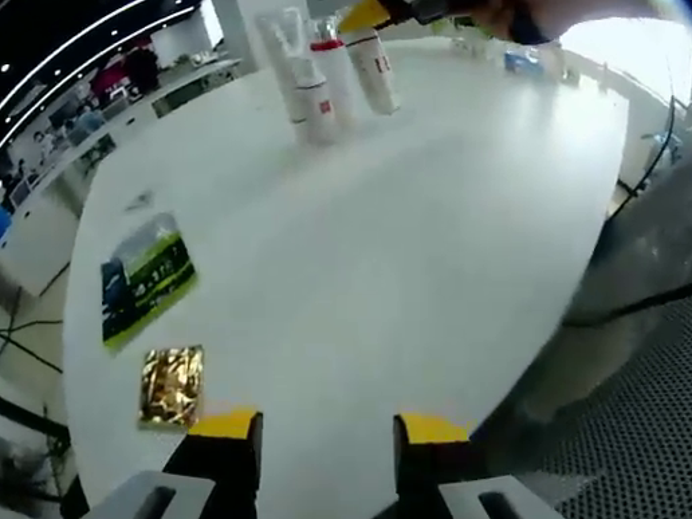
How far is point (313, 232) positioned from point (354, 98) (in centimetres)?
35.0

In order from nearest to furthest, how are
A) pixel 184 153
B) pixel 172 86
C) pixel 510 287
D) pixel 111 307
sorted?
pixel 510 287 → pixel 111 307 → pixel 184 153 → pixel 172 86

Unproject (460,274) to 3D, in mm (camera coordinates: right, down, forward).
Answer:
(82, 9, 190)

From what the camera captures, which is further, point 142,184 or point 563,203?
point 142,184

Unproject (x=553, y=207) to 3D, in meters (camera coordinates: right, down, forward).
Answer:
(0.207, -0.057, 0.226)

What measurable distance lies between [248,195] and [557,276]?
30.3 centimetres

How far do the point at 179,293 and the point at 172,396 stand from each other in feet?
0.301

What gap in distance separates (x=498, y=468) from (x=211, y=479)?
0.462 feet

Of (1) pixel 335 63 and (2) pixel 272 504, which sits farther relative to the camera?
(1) pixel 335 63

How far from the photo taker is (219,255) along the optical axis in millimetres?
235

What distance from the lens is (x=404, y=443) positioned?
78 mm

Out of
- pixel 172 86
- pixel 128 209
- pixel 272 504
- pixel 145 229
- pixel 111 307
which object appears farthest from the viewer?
pixel 172 86

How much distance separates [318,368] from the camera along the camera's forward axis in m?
0.160

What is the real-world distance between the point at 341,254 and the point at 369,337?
72 millimetres

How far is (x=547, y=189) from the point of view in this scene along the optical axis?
0.243 m

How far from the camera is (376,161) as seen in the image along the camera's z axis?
0.297 meters

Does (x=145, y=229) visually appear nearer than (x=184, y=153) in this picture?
Yes

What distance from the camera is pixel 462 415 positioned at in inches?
5.14

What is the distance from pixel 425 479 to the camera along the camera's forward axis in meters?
0.059

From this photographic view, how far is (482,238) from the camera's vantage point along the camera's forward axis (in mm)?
209

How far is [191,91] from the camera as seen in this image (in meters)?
2.401

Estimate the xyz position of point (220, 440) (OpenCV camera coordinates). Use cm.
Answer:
(-4.1, 5.9, 7.3)

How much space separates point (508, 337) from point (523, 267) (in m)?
0.062
